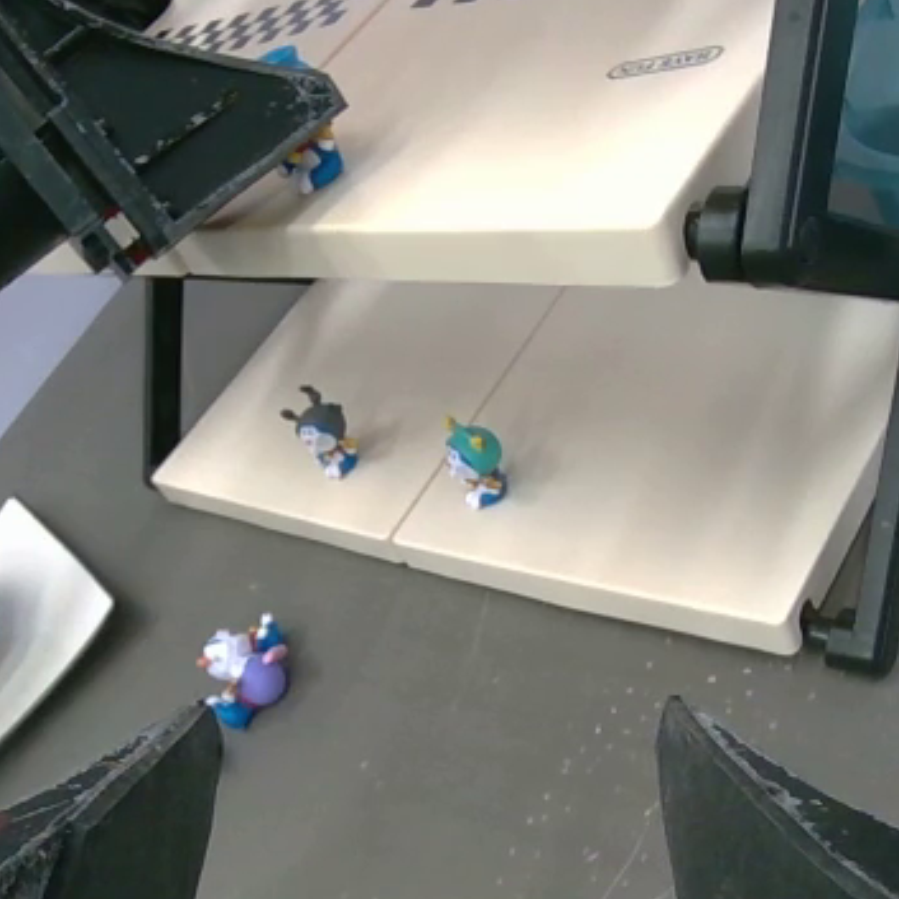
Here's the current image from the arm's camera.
Compared with the jaws, the teal-headed toy at pixel (474, 446) is off to the right.
Only counting the approach direction, the teal-headed toy at pixel (474, 446) is forward of the fingertip plane by 0.298 m.
